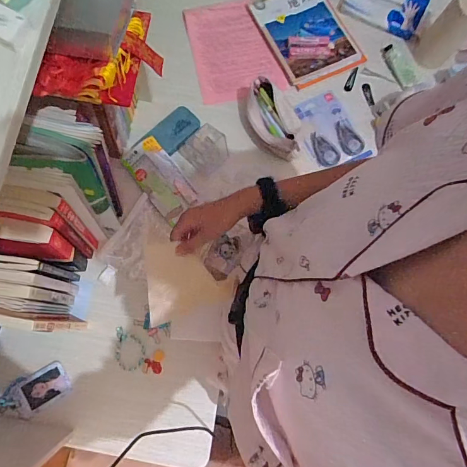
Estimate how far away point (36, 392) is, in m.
0.725
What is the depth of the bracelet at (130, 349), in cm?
75.4
